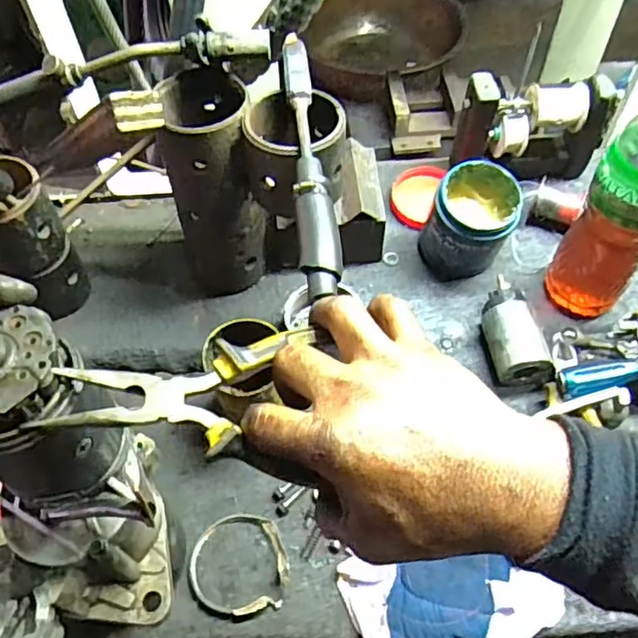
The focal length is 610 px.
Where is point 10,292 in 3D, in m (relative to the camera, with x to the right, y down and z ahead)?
(-0.167, -0.014, 0.330)

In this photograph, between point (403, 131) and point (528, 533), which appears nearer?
point (528, 533)

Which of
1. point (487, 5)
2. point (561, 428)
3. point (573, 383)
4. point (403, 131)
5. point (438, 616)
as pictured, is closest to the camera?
point (561, 428)

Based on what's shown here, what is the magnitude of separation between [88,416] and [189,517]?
0.953 ft

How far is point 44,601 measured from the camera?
36.8 cm

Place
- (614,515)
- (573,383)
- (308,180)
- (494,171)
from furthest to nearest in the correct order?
(494,171) → (573,383) → (308,180) → (614,515)

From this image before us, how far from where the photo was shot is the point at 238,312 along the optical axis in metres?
0.668

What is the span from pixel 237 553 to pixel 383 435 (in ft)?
1.115

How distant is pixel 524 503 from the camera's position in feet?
0.840

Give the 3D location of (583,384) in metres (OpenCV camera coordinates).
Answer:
(0.246, 0.061, 0.566)

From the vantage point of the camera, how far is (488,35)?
1773 mm

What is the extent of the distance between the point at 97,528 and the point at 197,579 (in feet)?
0.630

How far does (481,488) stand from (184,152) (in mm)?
396

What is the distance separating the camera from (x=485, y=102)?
0.640 meters

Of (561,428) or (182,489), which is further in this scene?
(182,489)

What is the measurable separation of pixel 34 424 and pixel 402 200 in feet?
1.700

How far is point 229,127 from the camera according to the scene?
20.29 inches

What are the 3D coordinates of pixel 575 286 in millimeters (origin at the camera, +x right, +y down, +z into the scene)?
(261, -33, 618)

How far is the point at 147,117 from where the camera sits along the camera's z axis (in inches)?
12.64

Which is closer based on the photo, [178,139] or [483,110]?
[178,139]

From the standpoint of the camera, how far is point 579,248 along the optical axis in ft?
1.966

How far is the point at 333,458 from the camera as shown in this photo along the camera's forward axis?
10.61 inches

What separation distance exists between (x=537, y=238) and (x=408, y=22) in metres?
1.371
